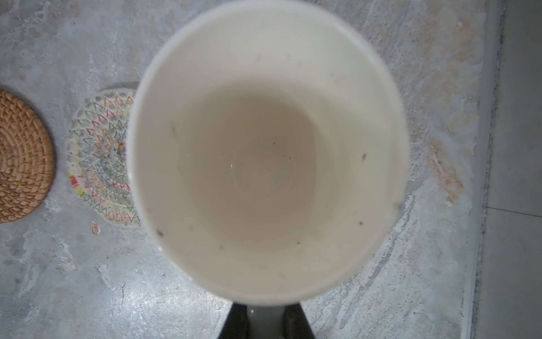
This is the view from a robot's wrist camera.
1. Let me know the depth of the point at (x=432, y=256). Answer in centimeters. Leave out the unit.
17.5
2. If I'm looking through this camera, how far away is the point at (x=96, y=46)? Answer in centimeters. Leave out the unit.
15.8
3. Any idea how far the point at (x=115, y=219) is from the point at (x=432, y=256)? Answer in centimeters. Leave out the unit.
28.5
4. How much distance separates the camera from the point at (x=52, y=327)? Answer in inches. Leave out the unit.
7.0
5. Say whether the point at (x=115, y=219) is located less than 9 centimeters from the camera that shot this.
no
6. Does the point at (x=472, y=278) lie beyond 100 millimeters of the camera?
yes
